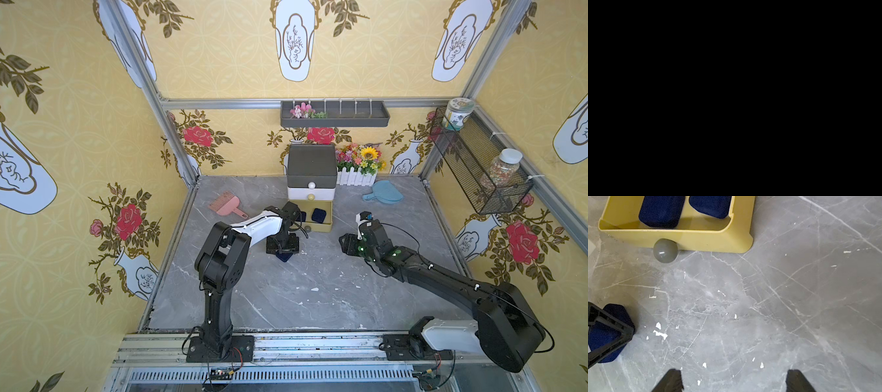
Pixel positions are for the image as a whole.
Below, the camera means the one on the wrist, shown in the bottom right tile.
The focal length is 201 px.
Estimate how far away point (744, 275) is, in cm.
23.1
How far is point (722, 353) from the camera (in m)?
0.216
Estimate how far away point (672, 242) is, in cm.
24.4
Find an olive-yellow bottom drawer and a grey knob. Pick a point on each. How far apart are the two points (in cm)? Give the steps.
Olive-yellow bottom drawer: at (674, 234), depth ≈ 22.0 cm
Grey knob: at (665, 250), depth ≈ 23.7 cm
Difference across the image ≈ 2.2 cm
Depth difference = 23.7 − 22.0 = 1.7 cm
Total distance = √(difference across the image² + depth difference²) = √(2.2² + 1.7²) = 2.8 cm
